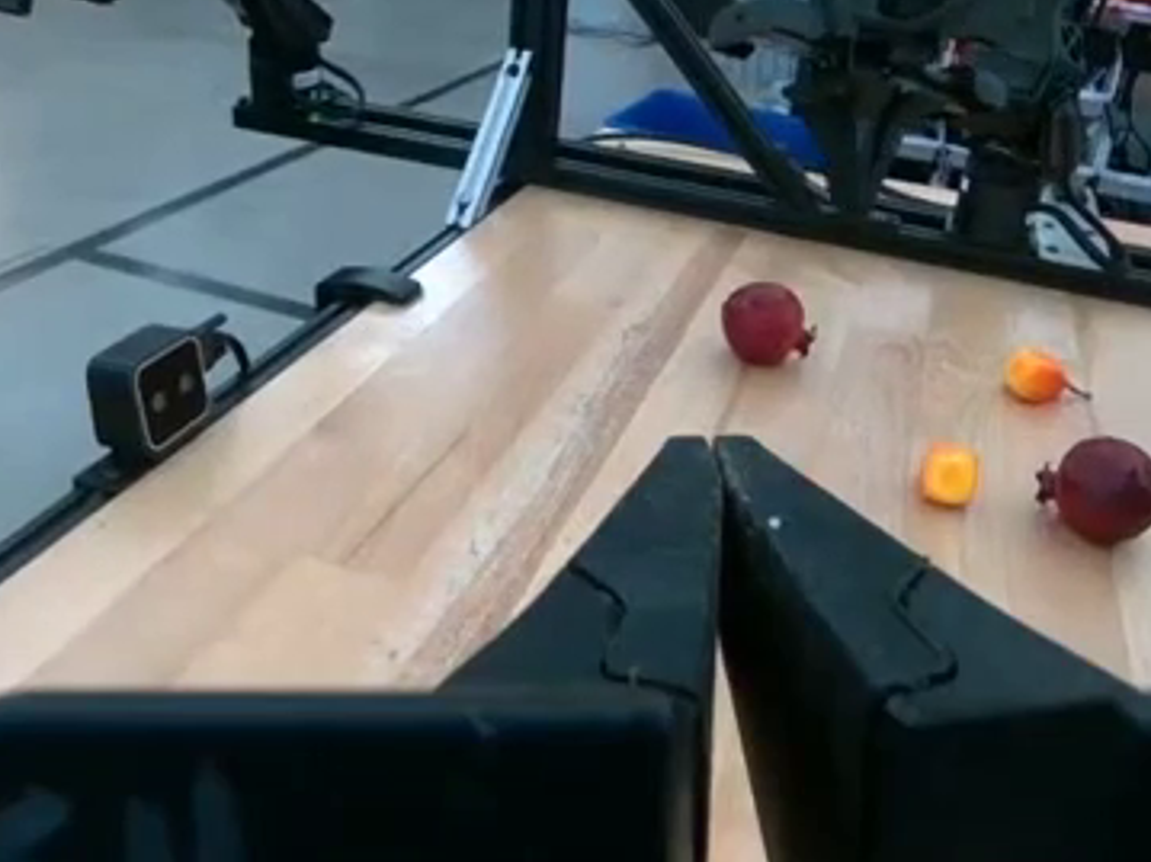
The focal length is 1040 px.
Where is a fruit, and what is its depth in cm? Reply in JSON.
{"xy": [1107, 491], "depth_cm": 46.6}
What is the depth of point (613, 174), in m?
0.846
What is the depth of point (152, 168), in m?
3.126
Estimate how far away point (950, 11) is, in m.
0.503
